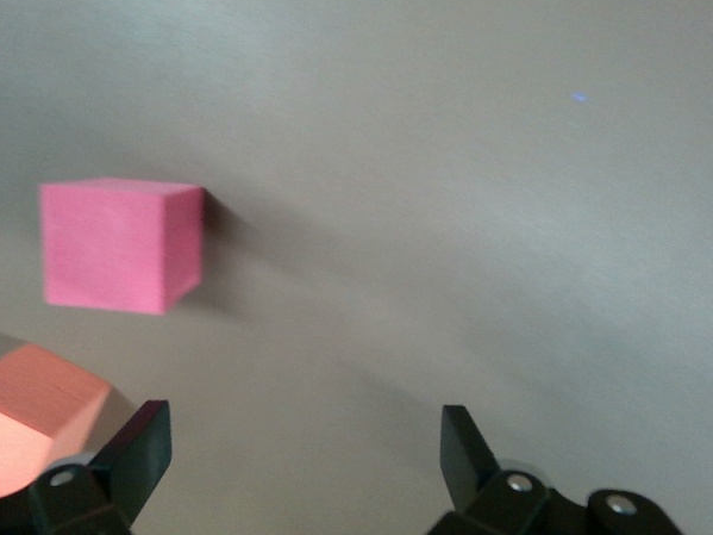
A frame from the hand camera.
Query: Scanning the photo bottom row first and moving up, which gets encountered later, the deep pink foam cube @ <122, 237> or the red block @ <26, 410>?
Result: the deep pink foam cube
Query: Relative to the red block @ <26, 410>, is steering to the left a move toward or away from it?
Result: toward
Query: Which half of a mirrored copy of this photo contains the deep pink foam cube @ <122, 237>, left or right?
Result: right
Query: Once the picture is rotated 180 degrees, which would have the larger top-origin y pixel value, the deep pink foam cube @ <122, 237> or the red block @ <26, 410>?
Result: the deep pink foam cube
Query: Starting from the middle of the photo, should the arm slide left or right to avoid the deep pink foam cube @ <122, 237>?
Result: right
